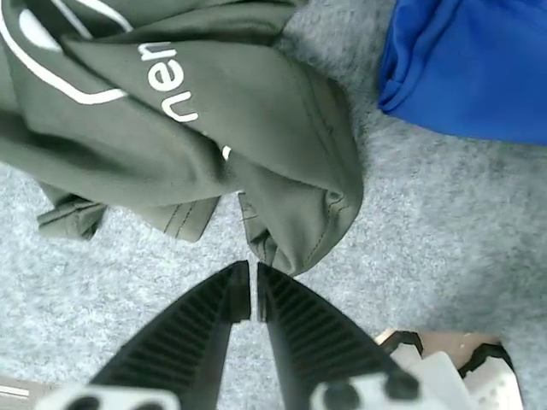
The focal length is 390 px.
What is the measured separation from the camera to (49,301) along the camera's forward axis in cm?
20.2

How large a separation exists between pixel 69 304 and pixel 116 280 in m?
0.030

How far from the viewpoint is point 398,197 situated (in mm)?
190

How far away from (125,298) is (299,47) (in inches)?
5.79

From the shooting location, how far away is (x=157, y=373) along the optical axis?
0.272 feet

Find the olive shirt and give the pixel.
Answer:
[172, 128]

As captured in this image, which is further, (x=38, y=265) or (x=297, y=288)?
(x=38, y=265)

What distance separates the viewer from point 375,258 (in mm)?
203

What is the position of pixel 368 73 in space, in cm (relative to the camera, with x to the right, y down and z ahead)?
(4.4, -5.5, 16.9)

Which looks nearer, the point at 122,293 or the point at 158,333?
the point at 158,333

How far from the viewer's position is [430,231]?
195 mm

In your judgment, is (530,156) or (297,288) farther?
(530,156)

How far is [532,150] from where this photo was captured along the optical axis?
0.183 metres

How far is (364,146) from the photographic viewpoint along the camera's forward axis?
18.2 cm

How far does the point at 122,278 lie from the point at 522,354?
22.8 cm

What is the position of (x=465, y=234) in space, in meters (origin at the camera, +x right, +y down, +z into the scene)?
(0.099, 0.016, 0.194)

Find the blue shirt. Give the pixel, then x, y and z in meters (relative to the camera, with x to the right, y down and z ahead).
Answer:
(470, 69), at (0.088, -0.057, 0.168)

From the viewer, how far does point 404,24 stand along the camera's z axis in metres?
0.160

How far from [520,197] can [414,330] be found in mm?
90
